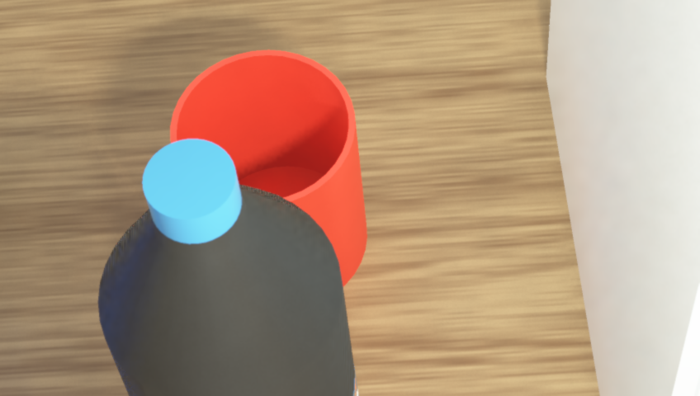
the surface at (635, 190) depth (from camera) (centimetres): 66.6
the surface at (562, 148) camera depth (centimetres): 89.5
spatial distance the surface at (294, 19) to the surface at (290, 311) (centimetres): 40.0
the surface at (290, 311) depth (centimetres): 59.3
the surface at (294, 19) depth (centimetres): 96.8
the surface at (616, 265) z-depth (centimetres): 73.9
